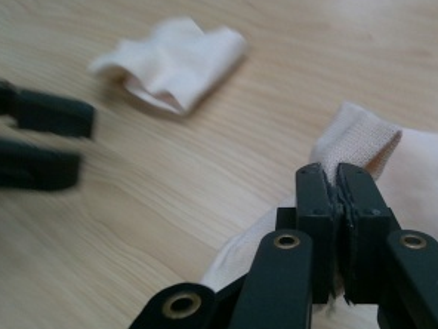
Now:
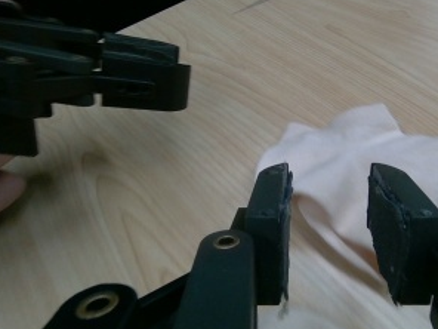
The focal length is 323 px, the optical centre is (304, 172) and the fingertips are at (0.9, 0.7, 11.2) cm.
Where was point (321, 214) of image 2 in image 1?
[137, 82]
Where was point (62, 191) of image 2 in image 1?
out of view
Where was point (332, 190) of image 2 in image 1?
[141, 64]
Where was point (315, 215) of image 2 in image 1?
[135, 85]
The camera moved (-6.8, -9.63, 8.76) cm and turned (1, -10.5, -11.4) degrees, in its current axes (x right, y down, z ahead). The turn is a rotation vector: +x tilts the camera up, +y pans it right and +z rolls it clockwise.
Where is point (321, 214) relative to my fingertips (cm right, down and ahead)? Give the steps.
Same point in image 1: (137, 82)
Lens distortion: small
Without the rotation = (137, 82) rotated by (-1, 10.5, 11.4) degrees = (225, 71)
Disparity in y = 71 - 214 = -143 px
Pixels from centre = 71 - 172 = -101 px
Depth = (focal length * move down - pixels from centre * move ahead) / disparity = (323 * (-9.63) - (-101) * 8.76) / (-143) = (-3110.49 - (-884.76)) / (-143) = -2225.73 / (-143) = 15.6 cm
Right of the camera = (x - centre x) * depth / focal length = (321 - 304) * 15.6 / 323 = 0.8 cm
Down from the camera = (y - centre y) * depth / focal length = (214 - 172) * 15.6 / 323 = 2.0 cm
From the fingertips = (right, down, depth) - fingertips = (0.8, 2.0, 15.6) - (0.9, 0.7, 11.2) = (-0.1, 1.3, 4.4) cm
Between the fingers? no
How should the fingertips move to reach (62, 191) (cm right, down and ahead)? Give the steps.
Same point in image 1: out of view, so can't triangulate
Depth: about 20.2 cm
Right of the camera: about -15.3 cm
Down from the camera: about 1.2 cm
From the fingertips = (right, down, depth) - fingertips = (-15.3, 1.2, 20.2) - (0.9, 0.7, 11.2) = (-16.2, 0.5, 9.0) cm
Between the fingers? no
